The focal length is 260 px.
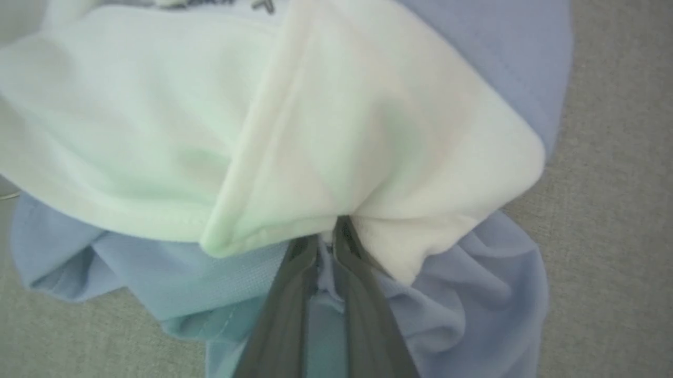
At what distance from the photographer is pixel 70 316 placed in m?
0.12

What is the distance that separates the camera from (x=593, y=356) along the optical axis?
114 mm

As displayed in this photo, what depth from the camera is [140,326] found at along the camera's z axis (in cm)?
11.2

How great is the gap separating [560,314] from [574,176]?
0.07 m

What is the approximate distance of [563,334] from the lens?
114 mm

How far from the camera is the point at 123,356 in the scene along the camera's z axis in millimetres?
112

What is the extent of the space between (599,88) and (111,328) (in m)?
0.27

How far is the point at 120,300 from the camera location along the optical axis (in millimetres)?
111

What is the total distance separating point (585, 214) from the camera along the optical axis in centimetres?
11.9

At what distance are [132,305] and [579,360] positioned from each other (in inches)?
8.14

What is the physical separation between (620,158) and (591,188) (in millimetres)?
25

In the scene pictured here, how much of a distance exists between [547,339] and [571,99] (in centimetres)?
11.7

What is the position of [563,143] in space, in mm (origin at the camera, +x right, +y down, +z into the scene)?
(112, -20, 123)

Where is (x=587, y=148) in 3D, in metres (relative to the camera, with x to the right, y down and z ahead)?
(0.126, -0.018, 0.123)

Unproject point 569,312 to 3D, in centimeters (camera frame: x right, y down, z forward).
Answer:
(10.9, 6.0, 11.5)

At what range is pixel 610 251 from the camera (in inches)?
4.65

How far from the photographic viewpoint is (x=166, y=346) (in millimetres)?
111
